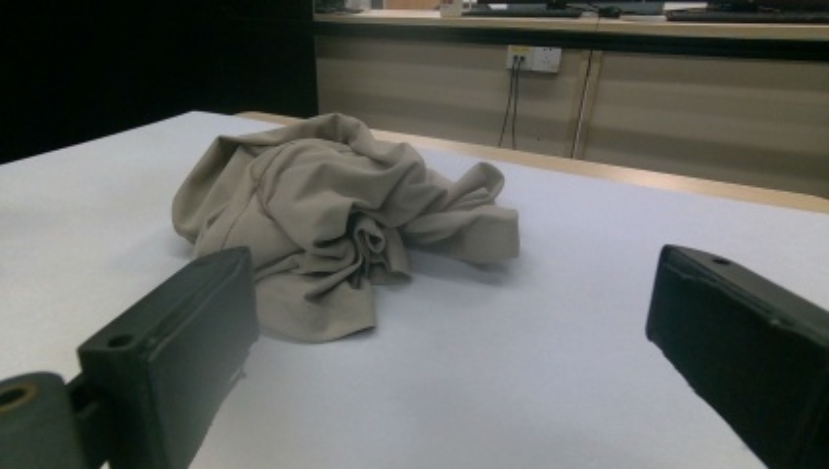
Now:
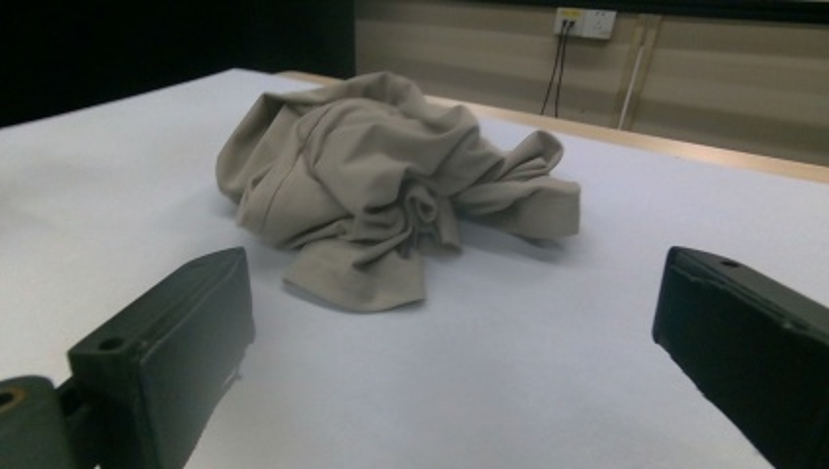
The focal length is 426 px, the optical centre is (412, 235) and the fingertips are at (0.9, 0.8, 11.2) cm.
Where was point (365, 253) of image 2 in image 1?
[317, 285]
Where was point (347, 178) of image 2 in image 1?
[297, 215]
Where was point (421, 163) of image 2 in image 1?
[367, 197]
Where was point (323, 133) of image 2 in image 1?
[276, 173]
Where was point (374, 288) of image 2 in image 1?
[327, 318]
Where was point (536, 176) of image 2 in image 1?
[479, 205]
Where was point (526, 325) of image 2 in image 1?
[472, 345]
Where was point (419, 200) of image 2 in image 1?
[367, 232]
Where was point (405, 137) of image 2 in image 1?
[352, 174]
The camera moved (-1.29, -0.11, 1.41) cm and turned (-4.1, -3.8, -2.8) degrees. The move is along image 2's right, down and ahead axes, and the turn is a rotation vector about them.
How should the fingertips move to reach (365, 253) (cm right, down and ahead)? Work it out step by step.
In image 1: (317, 285)
Lens distortion: small
Without the rotation = (317, 285) rotated by (4.1, 3.8, 2.8) degrees = (345, 250)
Disparity in x = 345 − 365 = -20 px
Pixels from centre = 345 − 412 = -67 px
Depth = (focal length × move right − pixels from centre × move ahead) ÷ disparity = (426 × (-1.29) − (-67) × 1.41) ÷ (-20) = (-549.54 − (-94.47)) ÷ (-20) = -455.07 ÷ (-20) = 22.8 cm
Right of the camera = (x − centre x) × depth ÷ focal length = (365 − 412) × 22.8 ÷ 426 = -2.5 cm
Down from the camera = (y − centre y) × depth ÷ focal length = (253 − 235) × 22.8 ÷ 426 = 1.0 cm
Offset = (right, down, depth) − fingertips = (-2.5, 1.0, 22.8) − (0.9, 0.8, 11.2) = (-3.4, 0.2, 11.6) cm
Between the fingers? no
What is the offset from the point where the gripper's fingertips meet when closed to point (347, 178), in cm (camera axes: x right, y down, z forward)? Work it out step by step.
In image 1: (297, 215)
Lens distortion: small
Without the rotation = (297, 215) rotated by (4.1, 3.8, 2.8) degrees = (328, 180)
Disparity in x = 328 − 347 = -19 px
Pixels from centre = 328 − 412 = -84 px
Depth = (focal length × move right − pixels from centre × move ahead) ÷ disparity = (426 × (-1.29) − (-84) × 1.41) ÷ (-19) = (-549.54 − (-118.44)) ÷ (-19) = -431.1 ÷ (-19) = 22.7 cm
Right of the camera = (x − centre x) × depth ÷ focal length = (347 − 412) × 22.7 ÷ 426 = -3.5 cm
Down from the camera = (y − centre y) × depth ÷ focal length = (178 − 235) × 22.7 ÷ 426 = -3.0 cm
Offset = (right, down, depth) − fingertips = (-3.5, -3.0, 22.7) − (0.9, 0.8, 11.2) = (-4.4, -3.8, 11.5) cm
Between the fingers? no
